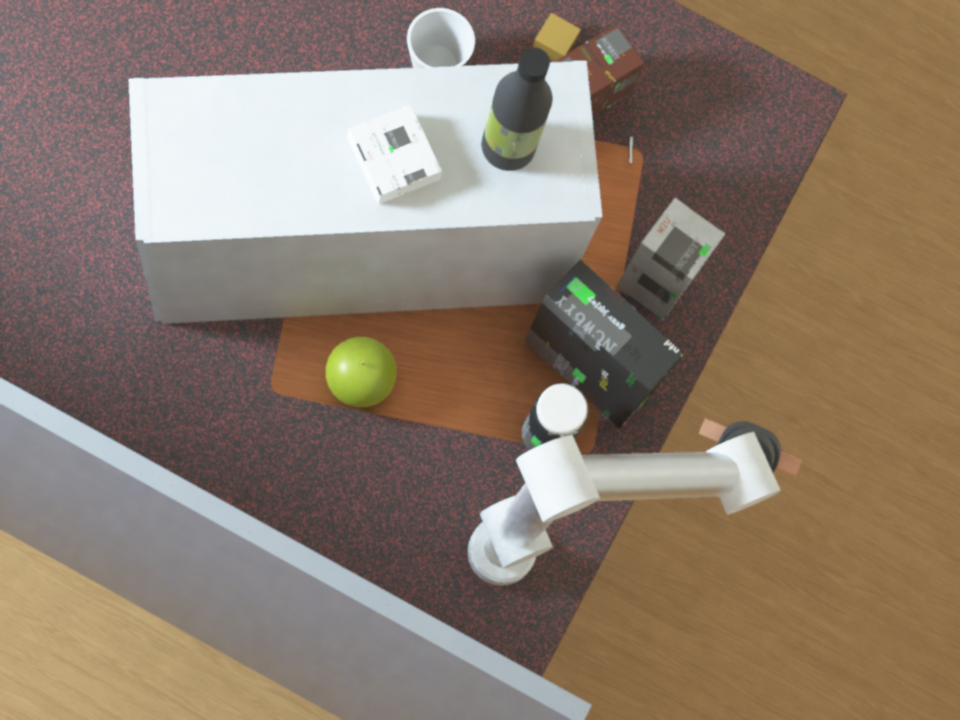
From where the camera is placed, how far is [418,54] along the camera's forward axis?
98.08 inches

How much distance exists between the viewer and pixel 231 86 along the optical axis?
2116 mm

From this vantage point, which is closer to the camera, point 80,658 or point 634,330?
point 634,330

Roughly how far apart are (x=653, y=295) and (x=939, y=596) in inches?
42.20

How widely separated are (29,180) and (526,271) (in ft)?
2.06

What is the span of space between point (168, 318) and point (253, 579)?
18.74 inches

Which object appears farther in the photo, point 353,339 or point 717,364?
point 717,364

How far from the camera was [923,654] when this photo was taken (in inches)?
124.58

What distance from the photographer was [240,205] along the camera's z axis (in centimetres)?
208.4

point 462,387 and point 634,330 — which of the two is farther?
point 462,387

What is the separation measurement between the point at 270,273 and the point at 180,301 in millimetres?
142

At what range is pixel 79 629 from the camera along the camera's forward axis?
119.91 inches

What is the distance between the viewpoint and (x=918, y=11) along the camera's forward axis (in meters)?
3.44

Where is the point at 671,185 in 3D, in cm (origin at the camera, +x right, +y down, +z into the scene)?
(24.2, -22.0, 248.5)

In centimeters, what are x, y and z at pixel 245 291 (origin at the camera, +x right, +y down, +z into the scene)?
(-27.1, -7.9, 227.3)

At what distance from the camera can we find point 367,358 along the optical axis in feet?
7.59

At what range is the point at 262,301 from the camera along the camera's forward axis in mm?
2319

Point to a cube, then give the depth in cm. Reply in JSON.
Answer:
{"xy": [556, 37], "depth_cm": 247.3}

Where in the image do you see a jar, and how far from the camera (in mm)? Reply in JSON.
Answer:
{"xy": [555, 416], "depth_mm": 2246}
